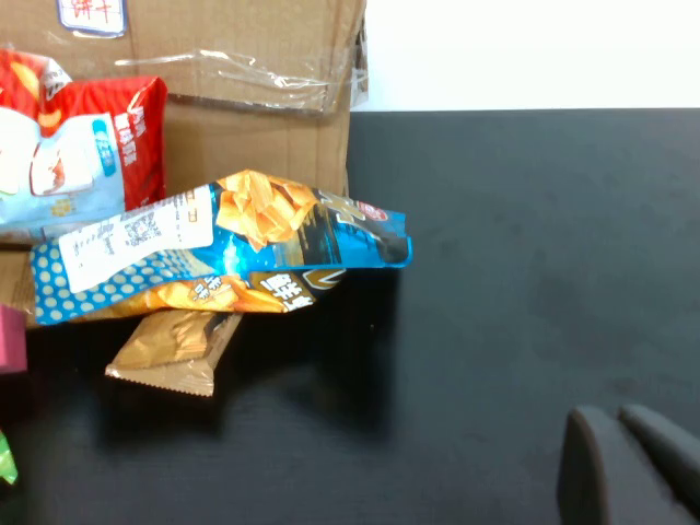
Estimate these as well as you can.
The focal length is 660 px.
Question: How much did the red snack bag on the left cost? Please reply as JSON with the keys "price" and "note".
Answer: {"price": null, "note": "The photo can't tell me what the red bag cost."}

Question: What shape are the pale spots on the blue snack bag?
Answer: Round dots

Question: Estimate, in the real 3D scene, the distance from the small brown packet at <174, 350> to the point at <354, 154>. Round it. Reply in plain English.
Answer: The straight-line distance between the small brown packet at <174, 350> and the point at <354, 154> is 26 cm.

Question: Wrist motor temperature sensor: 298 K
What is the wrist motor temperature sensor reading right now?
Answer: 298 K

Question: Does the camera see the point at <394, 281> from a shorter distance than the point at <70, 86>? Return a boolean.
Answer: false

Question: Of the two, the point at <489, 277> and the point at <354, 154>, which one is farther back? Reply in plain English.
Answer: Looking at the point at <489, 277> and the point at <354, 154>, the one further back is the point at <354, 154>.

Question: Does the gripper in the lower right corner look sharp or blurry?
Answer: Blurry

Question: Please report the distance between the lens and the small brown packet at <174, 350>. Round it. Reply in plain English.
Answer: In this image, the depth of the small brown packet at <174, 350> is roughly 36 cm.

